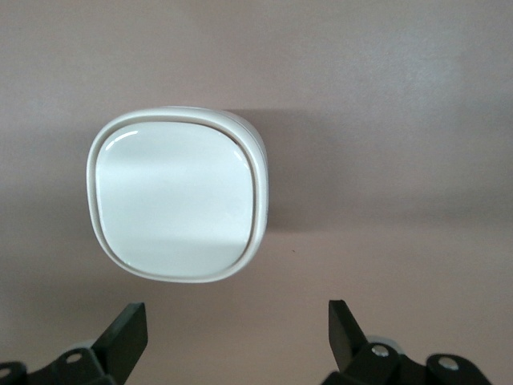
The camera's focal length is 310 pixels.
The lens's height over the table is 344mm.
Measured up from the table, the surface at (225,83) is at 0mm.
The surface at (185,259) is 135mm above the table.
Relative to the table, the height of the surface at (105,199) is 137mm.
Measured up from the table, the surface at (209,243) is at 135mm.
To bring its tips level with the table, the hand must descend 210mm.
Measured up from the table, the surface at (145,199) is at 136mm.
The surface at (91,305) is 0mm above the table.
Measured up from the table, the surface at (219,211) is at 135mm.
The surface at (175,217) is 135mm above the table.
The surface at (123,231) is 137mm above the table.
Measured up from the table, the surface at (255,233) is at 132mm.
